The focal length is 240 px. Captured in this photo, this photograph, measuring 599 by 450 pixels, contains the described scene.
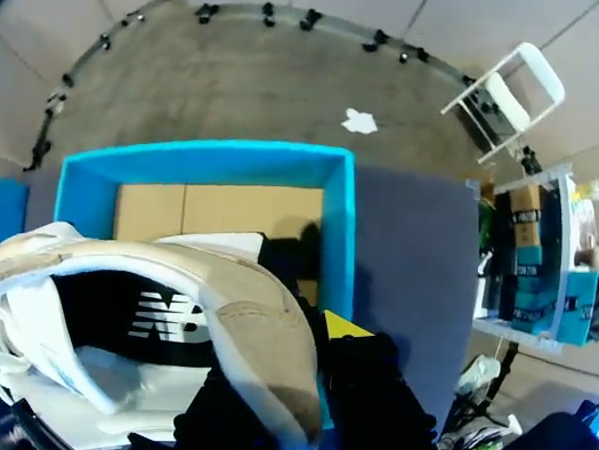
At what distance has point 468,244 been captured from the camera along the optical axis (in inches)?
14.77

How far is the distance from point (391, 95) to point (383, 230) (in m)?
1.303

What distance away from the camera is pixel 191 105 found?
1168 millimetres

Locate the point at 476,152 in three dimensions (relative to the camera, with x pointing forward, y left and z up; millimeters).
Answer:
(1293, -1233, 508)

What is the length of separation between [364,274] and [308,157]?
0.207 metres

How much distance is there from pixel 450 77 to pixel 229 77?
5.349ft

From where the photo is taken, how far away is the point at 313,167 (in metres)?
0.265

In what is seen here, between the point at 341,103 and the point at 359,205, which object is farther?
the point at 341,103

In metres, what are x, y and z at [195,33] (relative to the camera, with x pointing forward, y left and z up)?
(1.229, 0.780, 1.405)

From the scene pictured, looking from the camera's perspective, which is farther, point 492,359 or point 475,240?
point 492,359

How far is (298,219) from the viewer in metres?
0.349

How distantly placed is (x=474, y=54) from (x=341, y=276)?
1895 millimetres

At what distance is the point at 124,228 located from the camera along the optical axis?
32.4 cm

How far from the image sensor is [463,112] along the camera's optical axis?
1.319m

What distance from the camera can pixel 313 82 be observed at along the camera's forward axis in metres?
1.236

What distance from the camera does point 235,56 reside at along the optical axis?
4.017 feet
